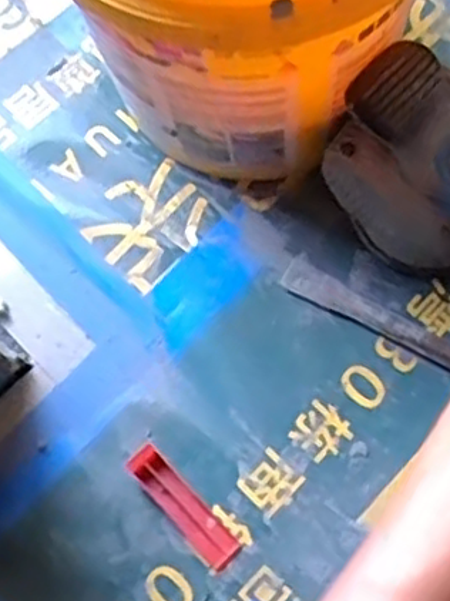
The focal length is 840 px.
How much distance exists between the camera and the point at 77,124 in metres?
0.631

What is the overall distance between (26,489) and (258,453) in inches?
5.85

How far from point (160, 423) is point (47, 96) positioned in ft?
0.861

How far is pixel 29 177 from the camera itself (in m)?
0.622

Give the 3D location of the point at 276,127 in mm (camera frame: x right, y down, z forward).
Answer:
(33, -110, 525)

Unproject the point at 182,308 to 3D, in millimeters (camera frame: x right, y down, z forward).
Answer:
(-28, 5, 583)

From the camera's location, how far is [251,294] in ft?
1.915

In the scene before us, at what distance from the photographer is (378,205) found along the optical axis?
52.4 cm

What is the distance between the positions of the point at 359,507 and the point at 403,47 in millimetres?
288

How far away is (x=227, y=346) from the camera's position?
1.889 feet

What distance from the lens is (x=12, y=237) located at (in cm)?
61.5

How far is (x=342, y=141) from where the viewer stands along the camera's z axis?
526 millimetres

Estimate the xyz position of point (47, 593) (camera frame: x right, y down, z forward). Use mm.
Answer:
(-106, 178, 533)

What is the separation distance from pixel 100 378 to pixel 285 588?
0.184 meters

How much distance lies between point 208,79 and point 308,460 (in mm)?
249

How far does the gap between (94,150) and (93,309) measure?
0.121 m

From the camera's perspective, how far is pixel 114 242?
601 mm

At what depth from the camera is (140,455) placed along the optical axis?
1.785 feet
